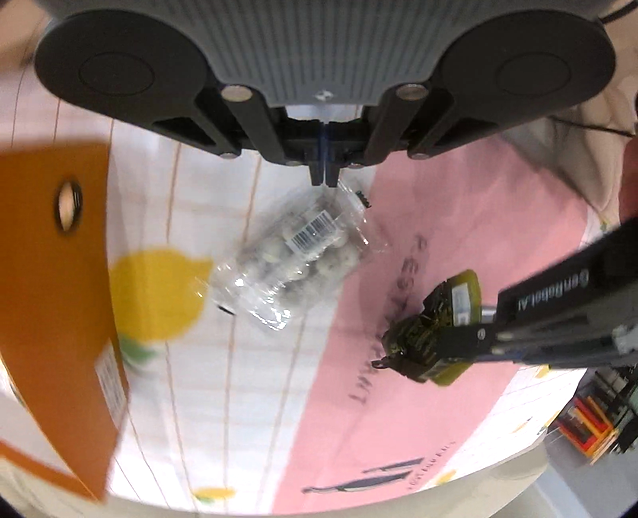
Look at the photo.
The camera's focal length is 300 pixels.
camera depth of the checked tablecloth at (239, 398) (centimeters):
22.8
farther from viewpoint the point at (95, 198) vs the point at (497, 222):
point at (497, 222)
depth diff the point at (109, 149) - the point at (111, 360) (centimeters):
-2.7
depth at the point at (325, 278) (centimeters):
19.4
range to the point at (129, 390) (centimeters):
20.1
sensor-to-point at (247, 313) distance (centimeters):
19.9
